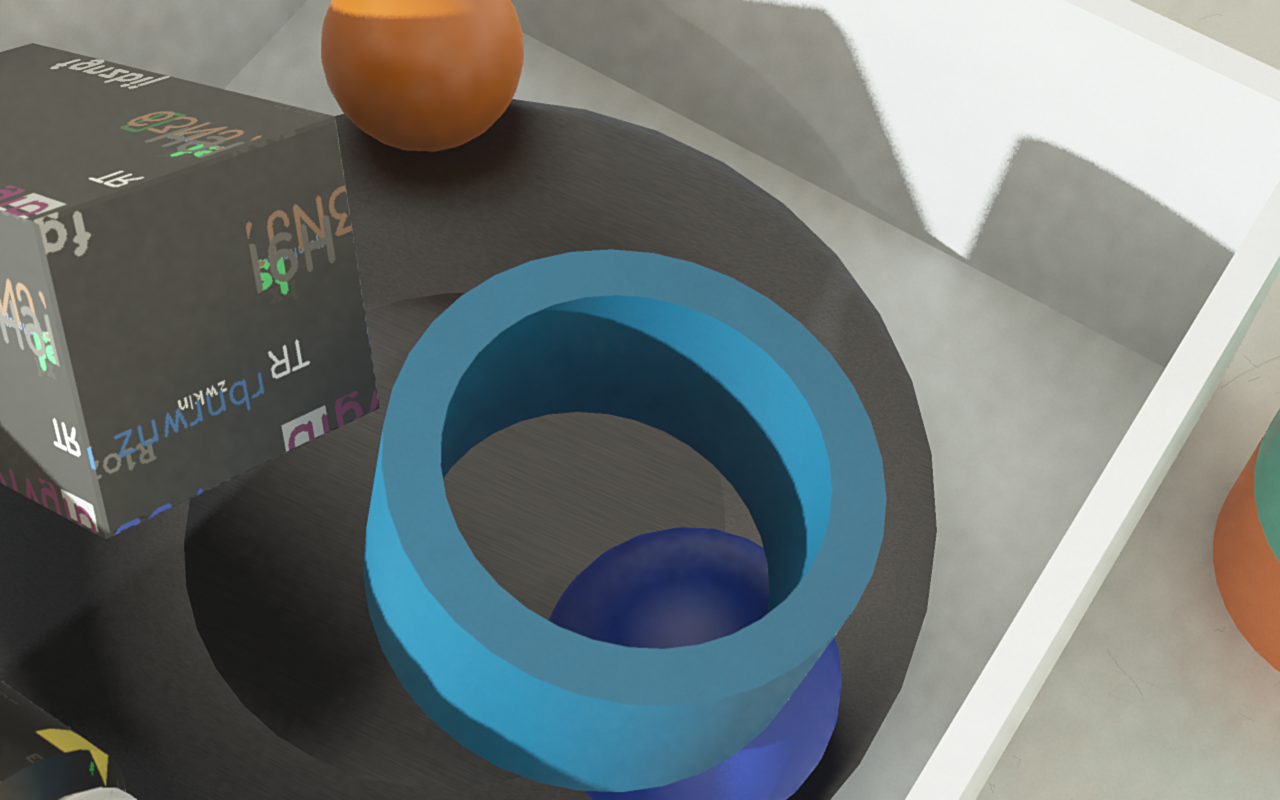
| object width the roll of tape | 10 cm |
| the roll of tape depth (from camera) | 40 cm |
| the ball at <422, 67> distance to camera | 48 cm |
